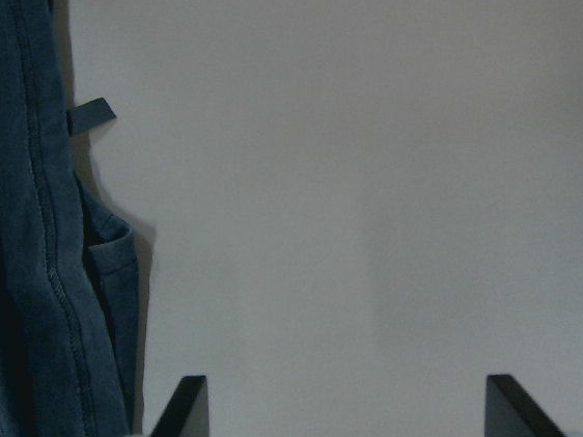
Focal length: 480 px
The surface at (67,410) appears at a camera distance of 254 mm.
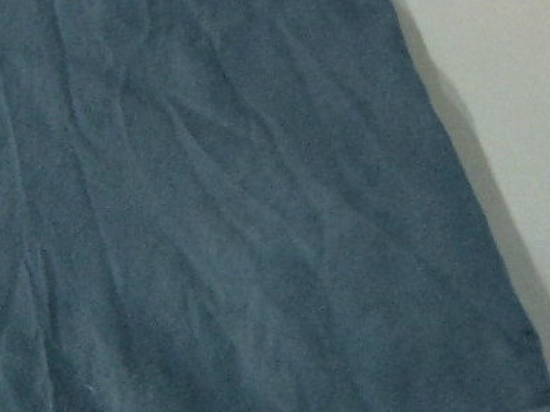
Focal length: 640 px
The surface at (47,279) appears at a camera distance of 241 mm.
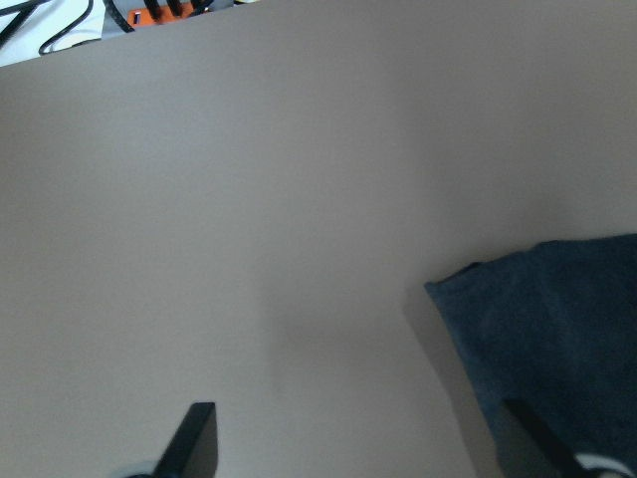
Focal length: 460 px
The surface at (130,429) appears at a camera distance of 214 mm.
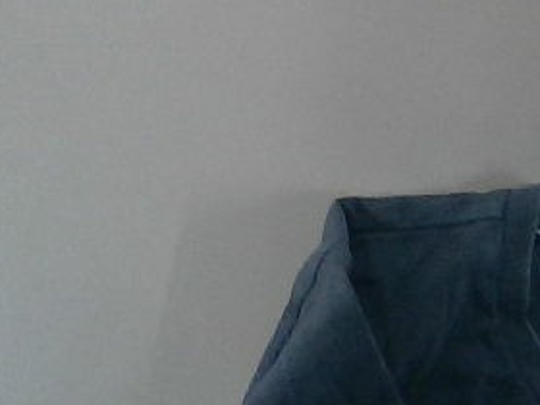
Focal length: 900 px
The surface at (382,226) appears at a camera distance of 315 mm.
